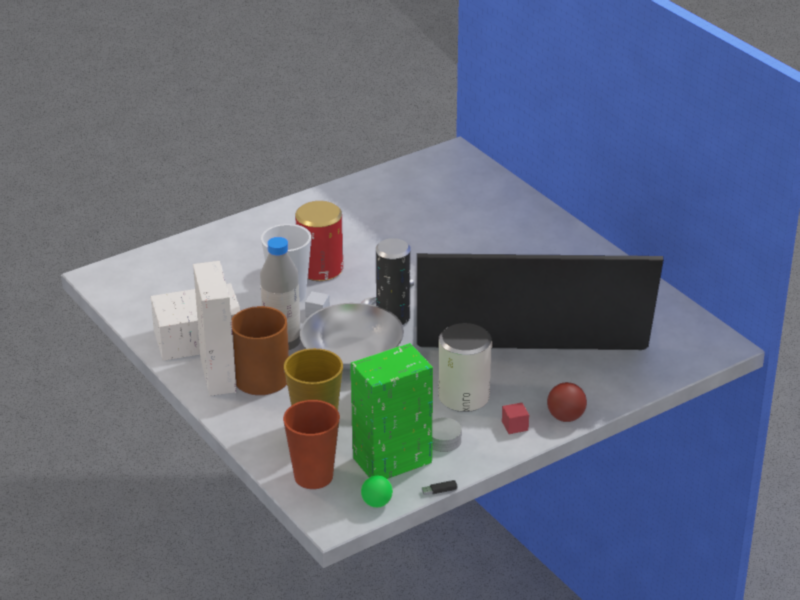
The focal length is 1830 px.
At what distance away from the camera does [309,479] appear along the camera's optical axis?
2485 mm

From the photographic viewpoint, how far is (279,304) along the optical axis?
8.887 ft

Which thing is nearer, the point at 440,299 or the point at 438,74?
the point at 440,299

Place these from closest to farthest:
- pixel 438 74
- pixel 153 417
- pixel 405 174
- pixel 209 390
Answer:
pixel 209 390, pixel 405 174, pixel 153 417, pixel 438 74

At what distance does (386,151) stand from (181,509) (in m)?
1.475

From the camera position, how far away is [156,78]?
203.87 inches

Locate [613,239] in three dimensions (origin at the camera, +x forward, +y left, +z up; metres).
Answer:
(2.992, -0.348, 0.099)

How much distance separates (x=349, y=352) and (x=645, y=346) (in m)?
0.444

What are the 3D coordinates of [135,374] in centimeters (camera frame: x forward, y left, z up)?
(404.5, 58.3, -16.4)

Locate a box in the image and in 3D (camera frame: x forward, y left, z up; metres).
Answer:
(392, 412), at (2.453, 0.010, -0.150)

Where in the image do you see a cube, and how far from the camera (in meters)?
(515,418), 2.580 meters

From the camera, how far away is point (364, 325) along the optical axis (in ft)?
9.153

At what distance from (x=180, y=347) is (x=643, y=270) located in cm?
69.5

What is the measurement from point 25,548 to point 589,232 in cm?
132.6

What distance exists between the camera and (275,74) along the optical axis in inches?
204.58

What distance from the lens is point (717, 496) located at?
2.982 m

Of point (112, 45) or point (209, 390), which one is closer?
point (209, 390)

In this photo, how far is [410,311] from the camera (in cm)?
281.3

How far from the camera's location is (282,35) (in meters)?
5.396
